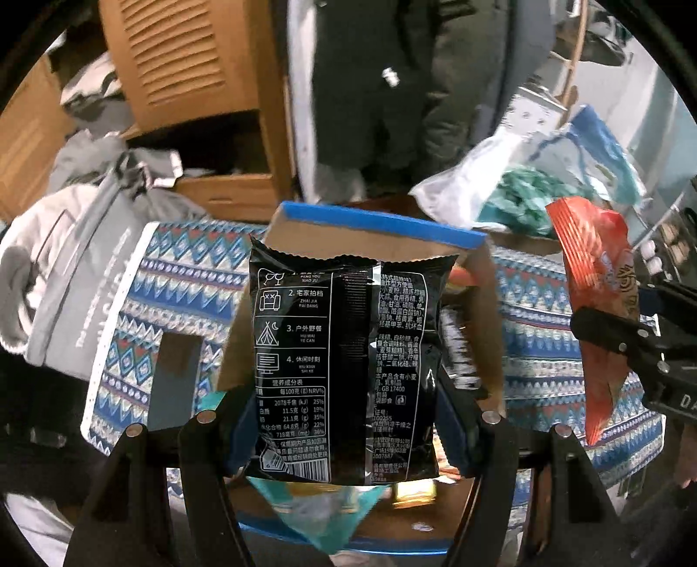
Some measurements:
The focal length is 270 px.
Estimate, in the real 3D scene, the distance from the wooden cabinet at column 191, row 87 to the black snack packet at column 343, row 362. Round it.
Answer:
66 centimeters
Camera distance of the spot at column 464, row 208? Round it.
Answer:
44 centimeters
camera to the black snack packet at column 343, row 362 distance pls
Round it.
Answer:
9 centimeters
What's the z-distance of the spot at column 332, row 275 from the camera? Round it.
Answer:
10 centimeters
Give the depth of the spot at column 269, row 262 relative to the camera. Round it.
Answer:
10 centimeters
Tell which is farther away: the spot at column 320, row 333 or the wooden cabinet at column 191, row 87.
Answer:
the wooden cabinet at column 191, row 87
Need depth of the spot at column 479, row 242 from the camera. Round it.
Answer:
25 centimeters
